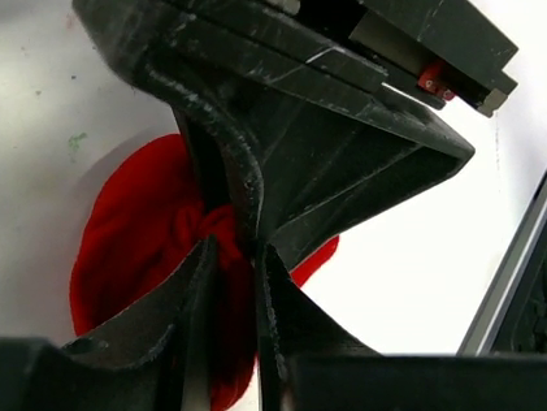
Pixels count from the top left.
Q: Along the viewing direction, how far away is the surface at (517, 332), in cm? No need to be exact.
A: Approximately 35 cm.
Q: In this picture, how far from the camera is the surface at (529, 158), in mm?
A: 432 mm from the camera.
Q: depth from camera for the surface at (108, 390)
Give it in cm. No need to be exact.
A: Roughly 4 cm from the viewpoint.
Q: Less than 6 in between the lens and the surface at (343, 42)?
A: Yes.
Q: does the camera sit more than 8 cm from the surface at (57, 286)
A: Yes.
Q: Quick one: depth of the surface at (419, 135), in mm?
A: Close to 115 mm.
